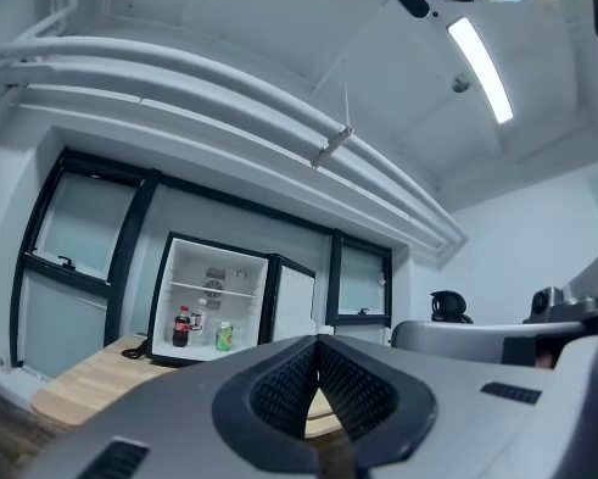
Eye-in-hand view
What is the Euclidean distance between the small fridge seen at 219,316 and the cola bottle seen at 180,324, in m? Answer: about 0.210 meters
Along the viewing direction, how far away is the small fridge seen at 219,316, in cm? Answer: about 78.7 centimeters
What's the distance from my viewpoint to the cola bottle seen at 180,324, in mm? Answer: about 595 millimeters
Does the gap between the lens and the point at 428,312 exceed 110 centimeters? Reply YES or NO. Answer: YES
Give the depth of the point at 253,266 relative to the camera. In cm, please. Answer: about 83.3 centimeters
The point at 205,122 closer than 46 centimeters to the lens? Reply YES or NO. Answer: NO
